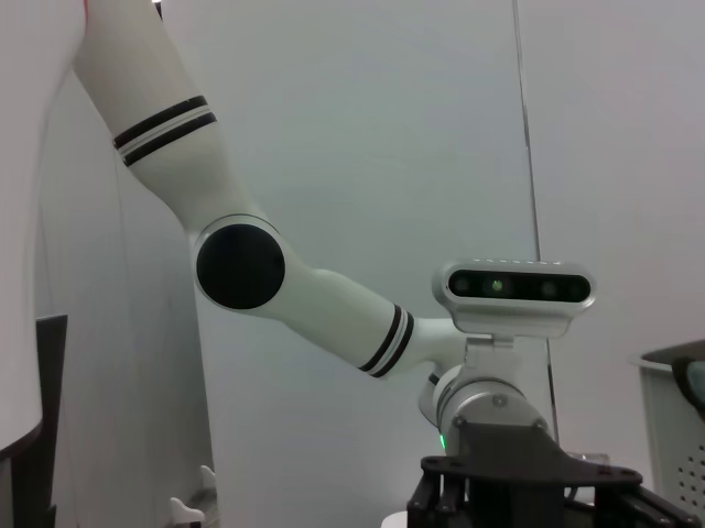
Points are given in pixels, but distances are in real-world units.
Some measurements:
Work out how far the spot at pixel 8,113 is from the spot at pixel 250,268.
A string stretched from the spot at pixel 8,113 to the spot at pixel 250,268 would measure 18.4 cm.

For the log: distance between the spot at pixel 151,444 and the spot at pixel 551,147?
In the real scene, the spot at pixel 151,444 and the spot at pixel 551,147 are separated by 202.4 cm, point to point.

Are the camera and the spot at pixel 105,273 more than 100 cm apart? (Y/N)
Y

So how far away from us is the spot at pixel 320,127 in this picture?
Seen from the camera, the spot at pixel 320,127 lies at a depth of 72.6 cm.

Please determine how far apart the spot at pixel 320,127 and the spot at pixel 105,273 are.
The distance of the spot at pixel 320,127 from the spot at pixel 105,273 is about 167.3 cm.

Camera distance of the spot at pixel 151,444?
In camera coordinates, the spot at pixel 151,444 has a depth of 234.1 cm.

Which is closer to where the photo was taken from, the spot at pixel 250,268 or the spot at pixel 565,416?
Comparing the spot at pixel 250,268 and the spot at pixel 565,416, the smaller distance from the camera belongs to the spot at pixel 250,268.

